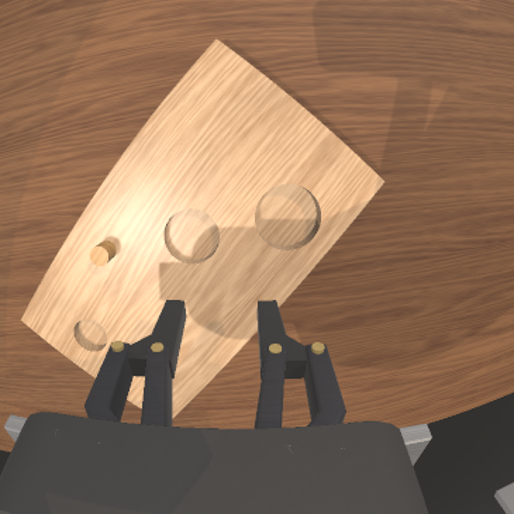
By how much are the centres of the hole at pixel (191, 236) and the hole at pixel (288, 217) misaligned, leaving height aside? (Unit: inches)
around 2.1 inches

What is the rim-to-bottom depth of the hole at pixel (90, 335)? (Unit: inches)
around 0.3 inches

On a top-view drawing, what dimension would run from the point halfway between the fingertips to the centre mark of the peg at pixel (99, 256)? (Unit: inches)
around 2.6 inches

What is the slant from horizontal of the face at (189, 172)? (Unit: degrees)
around 0 deg

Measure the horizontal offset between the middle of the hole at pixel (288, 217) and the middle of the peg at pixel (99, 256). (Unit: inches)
around 4.0 inches

